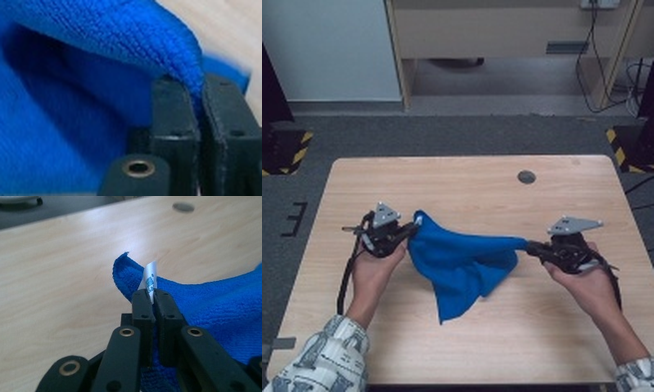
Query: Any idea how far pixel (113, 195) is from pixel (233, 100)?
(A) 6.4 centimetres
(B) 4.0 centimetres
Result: B
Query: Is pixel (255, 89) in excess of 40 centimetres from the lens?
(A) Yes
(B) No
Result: B
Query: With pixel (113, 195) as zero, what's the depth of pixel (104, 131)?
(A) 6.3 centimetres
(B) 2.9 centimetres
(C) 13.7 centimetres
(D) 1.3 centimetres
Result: C
